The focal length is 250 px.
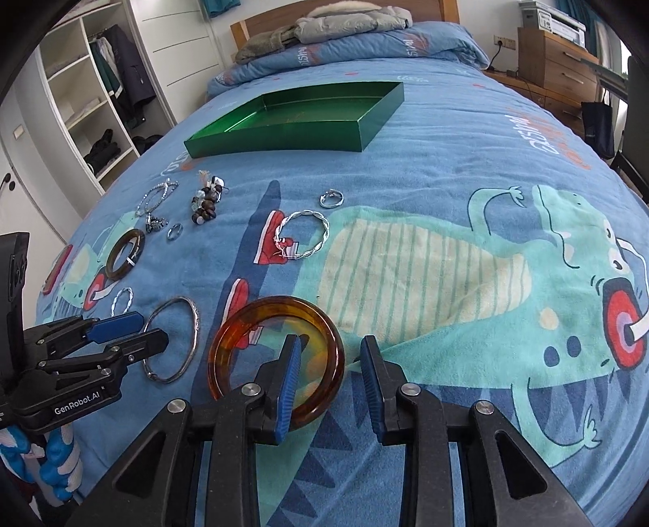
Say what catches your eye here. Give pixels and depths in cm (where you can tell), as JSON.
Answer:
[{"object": "blue bedspread", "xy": [425, 169], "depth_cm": 19.2}, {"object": "amber bangle", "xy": [231, 335]}]

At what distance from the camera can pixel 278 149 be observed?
10.36 inches

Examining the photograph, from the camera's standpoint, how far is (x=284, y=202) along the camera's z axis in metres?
0.20

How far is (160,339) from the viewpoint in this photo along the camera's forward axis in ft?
0.47

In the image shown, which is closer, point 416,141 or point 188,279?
point 188,279

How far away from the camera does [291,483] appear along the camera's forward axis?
0.09 metres

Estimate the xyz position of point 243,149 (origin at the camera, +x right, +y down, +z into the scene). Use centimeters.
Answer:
(-11.4, -16.6, 28.3)

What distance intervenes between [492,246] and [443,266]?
0.128 feet

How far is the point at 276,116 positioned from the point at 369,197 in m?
0.31

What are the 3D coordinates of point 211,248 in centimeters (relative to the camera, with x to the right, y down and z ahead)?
(-9.8, -2.3, 18.9)

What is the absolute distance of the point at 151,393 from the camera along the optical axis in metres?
0.13

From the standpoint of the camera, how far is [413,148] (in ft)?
0.71

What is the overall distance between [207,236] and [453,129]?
294 millimetres

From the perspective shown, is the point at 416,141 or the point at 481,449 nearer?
the point at 481,449

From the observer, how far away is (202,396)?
0.407ft

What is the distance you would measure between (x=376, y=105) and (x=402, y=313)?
9.08 inches

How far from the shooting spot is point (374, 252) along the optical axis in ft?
0.51

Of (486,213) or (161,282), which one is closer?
(486,213)
